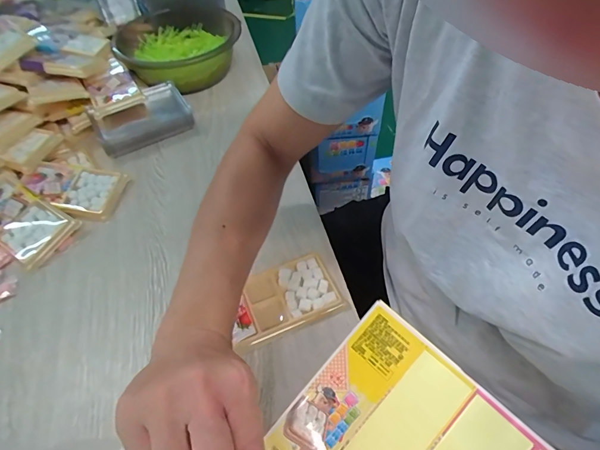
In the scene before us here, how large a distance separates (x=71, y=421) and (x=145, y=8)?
949 millimetres

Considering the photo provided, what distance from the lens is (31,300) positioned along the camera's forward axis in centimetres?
41.0

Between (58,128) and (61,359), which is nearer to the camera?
(61,359)

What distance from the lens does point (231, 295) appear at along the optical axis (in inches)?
11.25

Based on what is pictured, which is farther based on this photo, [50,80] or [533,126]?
[50,80]

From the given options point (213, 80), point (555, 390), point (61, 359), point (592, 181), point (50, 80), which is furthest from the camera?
point (213, 80)

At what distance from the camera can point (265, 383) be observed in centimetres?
34.1

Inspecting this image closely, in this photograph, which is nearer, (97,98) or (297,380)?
(297,380)

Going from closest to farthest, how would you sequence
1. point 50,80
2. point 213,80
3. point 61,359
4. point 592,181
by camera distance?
point 592,181
point 61,359
point 50,80
point 213,80

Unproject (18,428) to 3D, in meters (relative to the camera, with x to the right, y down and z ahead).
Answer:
(-0.258, 0.187, 0.332)

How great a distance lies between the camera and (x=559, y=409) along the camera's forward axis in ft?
1.00

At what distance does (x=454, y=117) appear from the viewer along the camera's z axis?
0.22 metres

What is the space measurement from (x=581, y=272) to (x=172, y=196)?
0.46m

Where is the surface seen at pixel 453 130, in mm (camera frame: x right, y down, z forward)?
(97, -59, 227)

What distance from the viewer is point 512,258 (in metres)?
0.24

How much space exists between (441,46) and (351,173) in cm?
61.2

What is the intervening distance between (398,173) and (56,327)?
392 mm

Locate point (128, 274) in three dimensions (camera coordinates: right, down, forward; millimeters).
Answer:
(-201, 57, 423)

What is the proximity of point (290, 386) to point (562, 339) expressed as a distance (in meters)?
0.23

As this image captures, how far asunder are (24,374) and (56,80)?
42.2 cm

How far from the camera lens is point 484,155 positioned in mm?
225

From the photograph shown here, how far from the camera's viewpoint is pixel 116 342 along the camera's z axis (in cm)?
38.1

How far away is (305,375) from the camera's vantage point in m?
0.35
